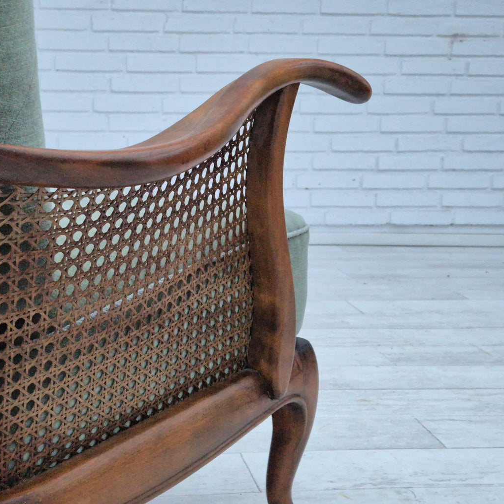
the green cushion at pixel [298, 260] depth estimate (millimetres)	1341
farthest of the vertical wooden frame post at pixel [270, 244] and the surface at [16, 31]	vertical wooden frame post at pixel [270, 244]
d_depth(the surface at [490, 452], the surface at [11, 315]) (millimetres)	831
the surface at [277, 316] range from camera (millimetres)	1081
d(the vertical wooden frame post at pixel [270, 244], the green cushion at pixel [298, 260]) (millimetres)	282
